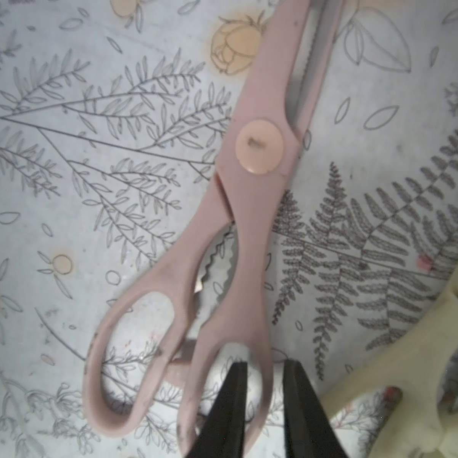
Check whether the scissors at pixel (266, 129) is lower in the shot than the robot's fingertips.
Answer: No.
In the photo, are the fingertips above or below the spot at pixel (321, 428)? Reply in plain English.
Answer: The fingertips appear above the spot at pixel (321, 428) in the photo.
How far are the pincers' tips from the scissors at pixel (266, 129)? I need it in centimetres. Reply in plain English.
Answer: It measures 8.3cm.
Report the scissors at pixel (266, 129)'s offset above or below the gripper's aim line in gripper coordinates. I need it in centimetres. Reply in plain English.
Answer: Move the gripper 7.7cm up.
